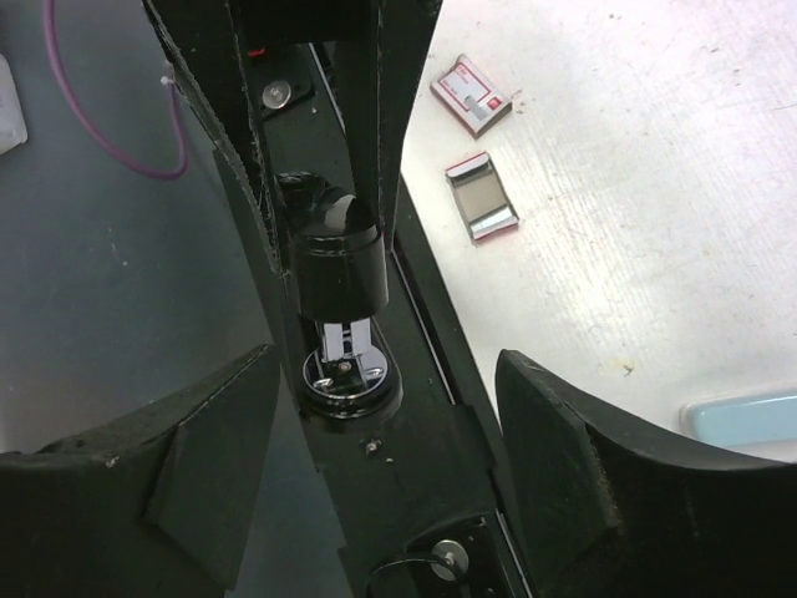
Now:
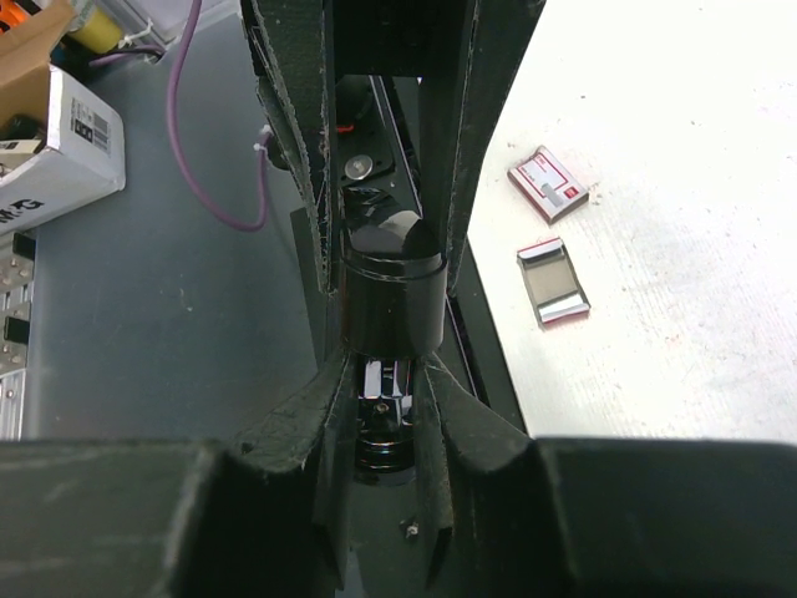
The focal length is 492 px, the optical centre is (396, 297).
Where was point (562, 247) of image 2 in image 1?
[489, 161]
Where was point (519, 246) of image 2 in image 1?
[447, 164]
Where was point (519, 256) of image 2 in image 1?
[448, 174]
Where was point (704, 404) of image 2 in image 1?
[626, 300]
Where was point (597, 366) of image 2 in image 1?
[528, 276]
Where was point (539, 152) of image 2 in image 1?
[460, 62]
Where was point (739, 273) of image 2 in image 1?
[656, 171]
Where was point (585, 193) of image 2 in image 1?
[509, 103]
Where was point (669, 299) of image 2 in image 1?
[592, 204]
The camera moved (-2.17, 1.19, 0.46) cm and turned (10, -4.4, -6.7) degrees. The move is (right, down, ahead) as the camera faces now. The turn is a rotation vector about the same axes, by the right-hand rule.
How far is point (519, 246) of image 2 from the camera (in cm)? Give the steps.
Match in image 1: (447, 164)
Lens distortion: small
Corrected for the turn = (447, 164) rotated by (-10, 4.4, 6.7) degrees = (493, 261)
Shift in x = 493 - 519 = -26 px
Pixels from centre = 493 - 396 = 97 px
Depth = (focal length * move right - pixels from centre * move ahead) / shift = (492 * (-2.17) - 97 * 0.46) / (-26) = (-1067.64 - 44.62) / (-26) = -1112.26 / (-26) = 42.8 cm
